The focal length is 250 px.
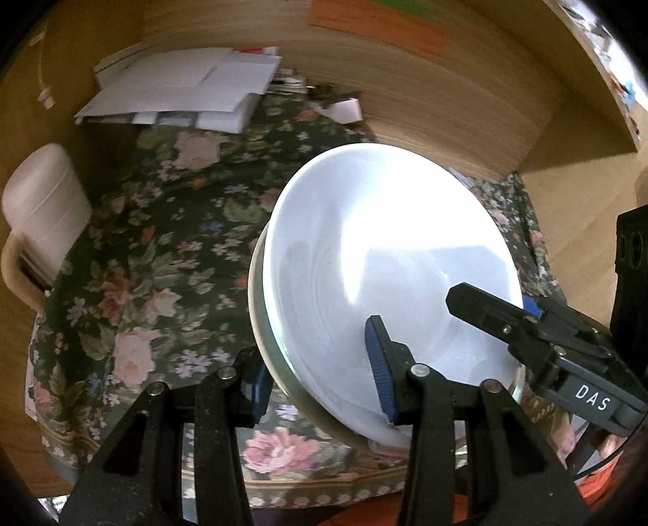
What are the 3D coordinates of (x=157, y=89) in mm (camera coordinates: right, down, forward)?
(-160, -166, 155)

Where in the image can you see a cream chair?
(41, 211)

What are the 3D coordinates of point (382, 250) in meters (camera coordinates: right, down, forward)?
(0.035, -0.006, 0.146)

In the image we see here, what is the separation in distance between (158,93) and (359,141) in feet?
0.87

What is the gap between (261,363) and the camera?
8.3 cm

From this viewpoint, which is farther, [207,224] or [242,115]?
[207,224]

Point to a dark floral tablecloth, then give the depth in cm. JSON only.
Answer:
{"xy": [161, 251], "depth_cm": 21.1}

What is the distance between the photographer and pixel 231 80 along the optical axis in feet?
0.58

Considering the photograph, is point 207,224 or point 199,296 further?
point 207,224

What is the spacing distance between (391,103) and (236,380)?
42.9 centimetres

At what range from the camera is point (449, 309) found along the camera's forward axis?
0.399ft

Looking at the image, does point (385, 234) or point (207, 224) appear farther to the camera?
point (207, 224)

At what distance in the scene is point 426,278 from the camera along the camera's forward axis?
0.15 m

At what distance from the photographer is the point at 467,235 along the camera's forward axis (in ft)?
0.46

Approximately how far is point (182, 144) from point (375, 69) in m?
0.29

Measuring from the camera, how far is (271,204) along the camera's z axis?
27.8 cm

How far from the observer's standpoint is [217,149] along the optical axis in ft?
0.78

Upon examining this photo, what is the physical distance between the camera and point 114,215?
7.43 inches

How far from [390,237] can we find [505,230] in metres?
0.39
